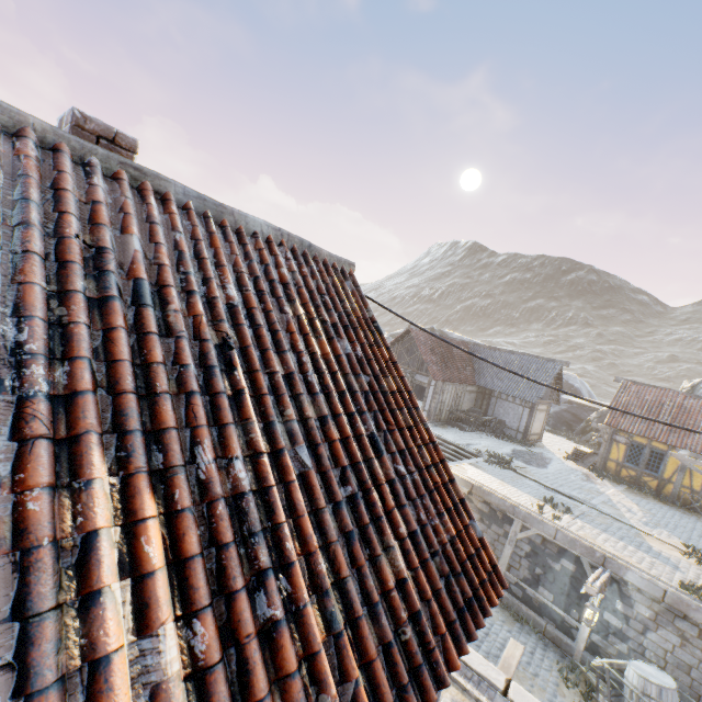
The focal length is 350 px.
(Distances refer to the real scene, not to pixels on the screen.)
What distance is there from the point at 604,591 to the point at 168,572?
1290 centimetres

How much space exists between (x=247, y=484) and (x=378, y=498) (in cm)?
128

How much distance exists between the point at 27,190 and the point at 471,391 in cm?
2656

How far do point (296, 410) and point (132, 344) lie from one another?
1.25 metres

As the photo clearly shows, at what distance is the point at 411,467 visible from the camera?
3451 millimetres

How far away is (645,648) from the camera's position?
10.0 m

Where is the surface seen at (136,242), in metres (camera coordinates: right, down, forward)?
(-1.53, -0.77, 2.51)

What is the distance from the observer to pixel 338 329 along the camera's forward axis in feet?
12.9

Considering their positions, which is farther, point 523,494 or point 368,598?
point 523,494

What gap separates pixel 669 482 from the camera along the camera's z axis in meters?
18.6

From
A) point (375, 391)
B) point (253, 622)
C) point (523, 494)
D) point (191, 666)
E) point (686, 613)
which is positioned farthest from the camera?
point (523, 494)

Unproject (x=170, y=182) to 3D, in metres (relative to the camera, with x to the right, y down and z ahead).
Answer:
(-1.60, -1.49, 3.11)

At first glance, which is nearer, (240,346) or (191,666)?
(191,666)

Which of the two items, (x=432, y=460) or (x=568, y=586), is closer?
(x=432, y=460)

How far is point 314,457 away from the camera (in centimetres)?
268

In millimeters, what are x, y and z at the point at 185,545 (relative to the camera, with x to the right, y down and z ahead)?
(-799, 942, 1698)

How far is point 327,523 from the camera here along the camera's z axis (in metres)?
2.37

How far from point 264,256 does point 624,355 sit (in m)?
96.4

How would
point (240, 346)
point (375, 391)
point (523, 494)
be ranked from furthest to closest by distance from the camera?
point (523, 494)
point (375, 391)
point (240, 346)

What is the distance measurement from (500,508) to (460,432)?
9389 millimetres

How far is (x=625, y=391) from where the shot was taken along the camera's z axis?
70.8 ft

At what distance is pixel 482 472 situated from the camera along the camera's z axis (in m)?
16.2

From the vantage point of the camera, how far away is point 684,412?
63.8ft
